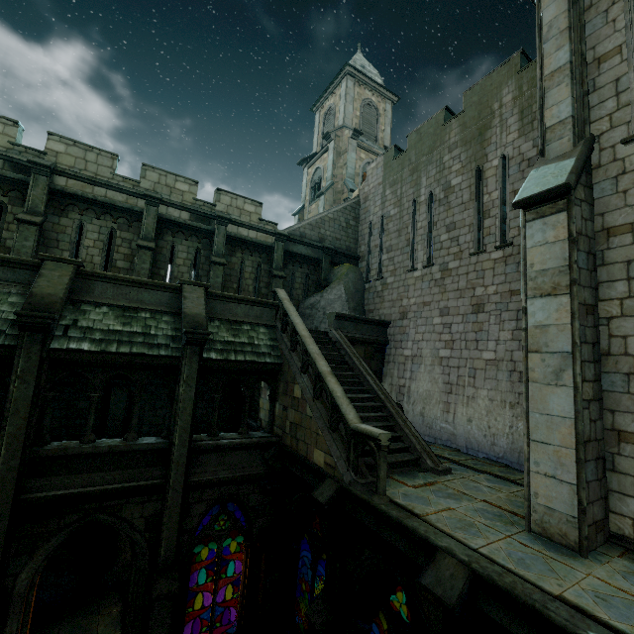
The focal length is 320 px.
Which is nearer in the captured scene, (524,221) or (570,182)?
(570,182)

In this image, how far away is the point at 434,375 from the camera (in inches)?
483

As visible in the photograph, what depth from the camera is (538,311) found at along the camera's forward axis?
19.3 feet

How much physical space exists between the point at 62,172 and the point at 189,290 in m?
6.83

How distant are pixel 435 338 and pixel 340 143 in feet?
61.6

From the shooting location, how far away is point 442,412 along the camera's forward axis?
1159 centimetres

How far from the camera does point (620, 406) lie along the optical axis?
5516 millimetres

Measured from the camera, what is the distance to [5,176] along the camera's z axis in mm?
10758

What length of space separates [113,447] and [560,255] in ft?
35.7

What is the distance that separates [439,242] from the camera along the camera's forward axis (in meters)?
13.6

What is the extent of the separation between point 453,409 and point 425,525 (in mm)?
6464

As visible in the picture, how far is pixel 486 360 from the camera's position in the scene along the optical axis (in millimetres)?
10656

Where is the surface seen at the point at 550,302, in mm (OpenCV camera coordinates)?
(4214, -259, 5727)

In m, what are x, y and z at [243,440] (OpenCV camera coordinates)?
(-2.26, 3.78, 9.72)

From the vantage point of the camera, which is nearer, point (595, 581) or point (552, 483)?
point (595, 581)

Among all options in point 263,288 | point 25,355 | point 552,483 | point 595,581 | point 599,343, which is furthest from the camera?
point 263,288

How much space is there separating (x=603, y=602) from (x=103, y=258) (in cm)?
1546

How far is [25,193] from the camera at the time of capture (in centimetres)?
1111

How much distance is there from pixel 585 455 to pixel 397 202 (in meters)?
13.7

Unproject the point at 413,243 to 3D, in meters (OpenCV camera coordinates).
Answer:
(4.59, -3.50, 15.05)

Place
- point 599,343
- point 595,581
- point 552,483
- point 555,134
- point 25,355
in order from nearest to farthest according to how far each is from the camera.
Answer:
1. point 595,581
2. point 552,483
3. point 599,343
4. point 555,134
5. point 25,355

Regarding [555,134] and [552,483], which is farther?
[555,134]

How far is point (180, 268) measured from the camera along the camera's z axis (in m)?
13.6
